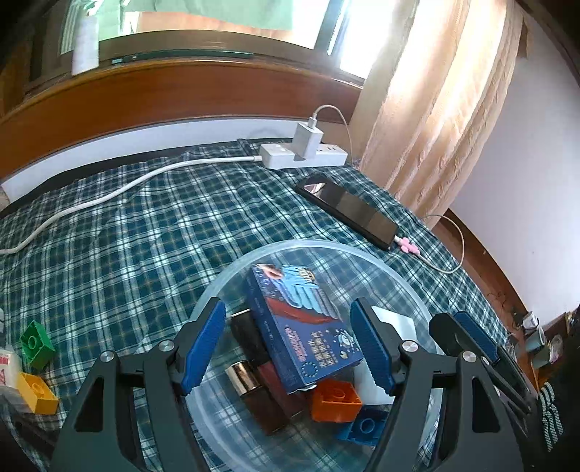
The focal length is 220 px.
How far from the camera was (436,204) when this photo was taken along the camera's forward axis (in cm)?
110.6

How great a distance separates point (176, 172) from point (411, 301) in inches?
13.79

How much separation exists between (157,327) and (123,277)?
65 mm

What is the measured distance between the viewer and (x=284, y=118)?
0.43 meters

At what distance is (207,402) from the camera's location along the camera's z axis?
0.349ft

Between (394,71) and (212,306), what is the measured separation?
1.533 ft

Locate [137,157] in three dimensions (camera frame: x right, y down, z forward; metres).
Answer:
(-0.256, -0.147, 0.300)

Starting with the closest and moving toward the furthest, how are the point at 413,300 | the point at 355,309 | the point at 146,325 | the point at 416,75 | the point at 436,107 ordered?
the point at 355,309, the point at 146,325, the point at 413,300, the point at 416,75, the point at 436,107

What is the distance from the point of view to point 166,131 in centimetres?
31.4

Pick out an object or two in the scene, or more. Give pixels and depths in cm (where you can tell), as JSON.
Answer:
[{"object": "blue brick", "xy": [366, 427]}, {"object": "white power strip", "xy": [282, 158], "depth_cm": 35.0}, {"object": "orange brick", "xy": [335, 399], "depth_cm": 12.0}, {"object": "green brick", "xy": [36, 343]}, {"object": "clear plastic bowl", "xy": [308, 247]}, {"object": "black phone", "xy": [347, 210], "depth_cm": 31.1}]

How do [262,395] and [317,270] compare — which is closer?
[262,395]

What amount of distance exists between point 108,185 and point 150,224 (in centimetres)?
12.7

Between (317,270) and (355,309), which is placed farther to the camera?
(317,270)

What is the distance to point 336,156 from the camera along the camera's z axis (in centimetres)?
41.2

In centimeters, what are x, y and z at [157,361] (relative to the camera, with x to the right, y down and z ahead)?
(-4.6, 4.2, 6.1)

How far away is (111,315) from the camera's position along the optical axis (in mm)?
142

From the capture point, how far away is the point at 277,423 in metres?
0.11

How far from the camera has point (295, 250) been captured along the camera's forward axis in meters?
0.20
